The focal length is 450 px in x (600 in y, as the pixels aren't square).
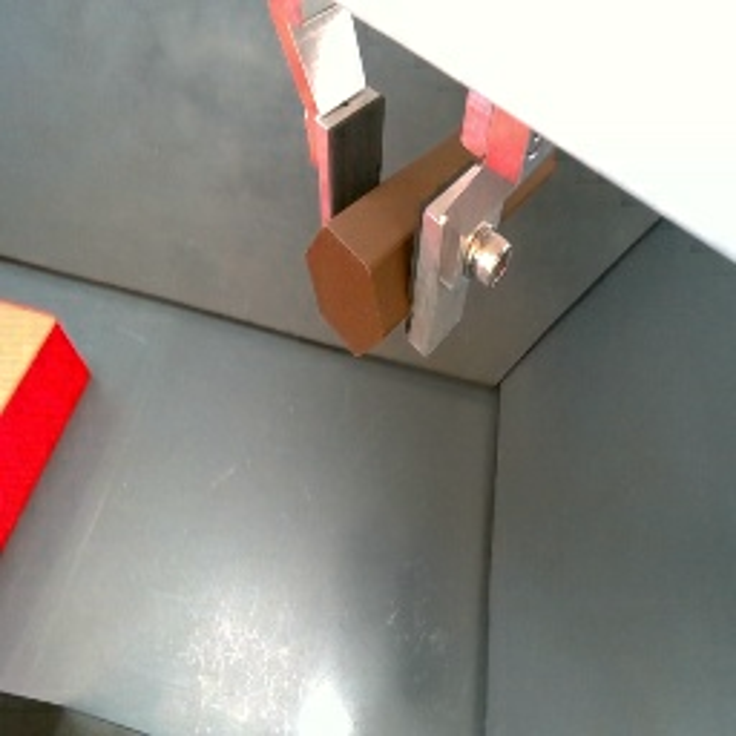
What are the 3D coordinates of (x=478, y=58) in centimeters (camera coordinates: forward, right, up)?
(7.6, 2.0, 4.0)

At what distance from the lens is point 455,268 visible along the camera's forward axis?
0.115 metres

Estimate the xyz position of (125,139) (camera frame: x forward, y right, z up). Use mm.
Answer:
(336, -177, 131)

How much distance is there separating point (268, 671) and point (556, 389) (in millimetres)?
214

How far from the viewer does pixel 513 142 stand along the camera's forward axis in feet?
0.325

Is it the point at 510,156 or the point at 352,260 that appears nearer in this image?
the point at 510,156

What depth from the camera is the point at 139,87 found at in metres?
0.328

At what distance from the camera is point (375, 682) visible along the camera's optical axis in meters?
0.248

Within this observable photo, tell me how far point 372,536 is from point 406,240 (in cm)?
18.7

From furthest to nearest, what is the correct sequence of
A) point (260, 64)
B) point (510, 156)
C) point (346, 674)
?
point (260, 64) > point (346, 674) > point (510, 156)

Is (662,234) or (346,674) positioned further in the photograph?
(662,234)

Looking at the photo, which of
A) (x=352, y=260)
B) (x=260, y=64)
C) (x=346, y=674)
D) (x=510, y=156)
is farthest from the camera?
(x=260, y=64)

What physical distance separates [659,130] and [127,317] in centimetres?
36.9

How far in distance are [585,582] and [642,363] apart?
0.323 feet

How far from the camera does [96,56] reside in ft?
1.079

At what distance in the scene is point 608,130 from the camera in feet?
0.219

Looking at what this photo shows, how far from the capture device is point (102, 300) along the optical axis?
0.362m

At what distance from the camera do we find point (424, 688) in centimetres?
24.7

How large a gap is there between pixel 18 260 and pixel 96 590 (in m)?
0.235

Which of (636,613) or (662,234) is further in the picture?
(662,234)

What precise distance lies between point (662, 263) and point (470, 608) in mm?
194

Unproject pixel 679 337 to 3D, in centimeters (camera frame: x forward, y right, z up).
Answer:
(24.3, 17.4, 1.4)

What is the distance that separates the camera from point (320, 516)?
28.9 cm
